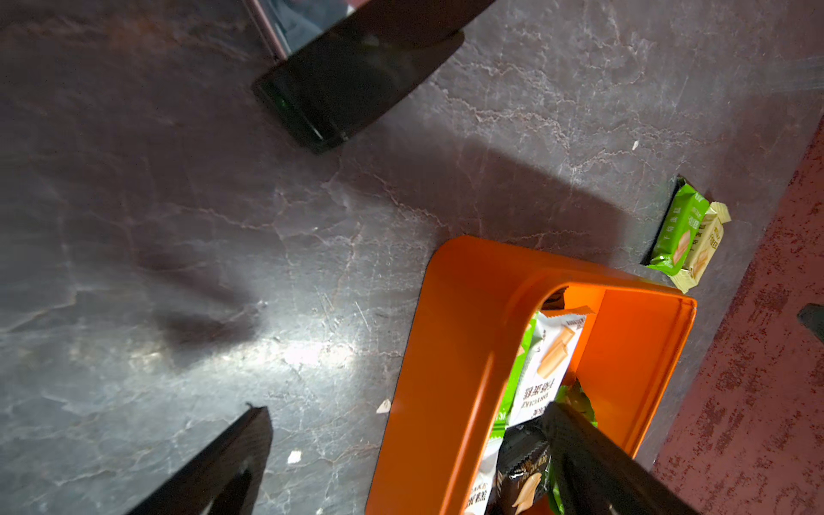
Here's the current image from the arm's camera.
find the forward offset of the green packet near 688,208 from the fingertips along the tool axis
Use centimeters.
18.1 centimeters.
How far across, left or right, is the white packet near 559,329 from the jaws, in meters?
0.083 meters right.
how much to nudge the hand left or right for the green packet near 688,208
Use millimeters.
244 millimeters right.
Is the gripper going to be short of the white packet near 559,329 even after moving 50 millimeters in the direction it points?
Yes.
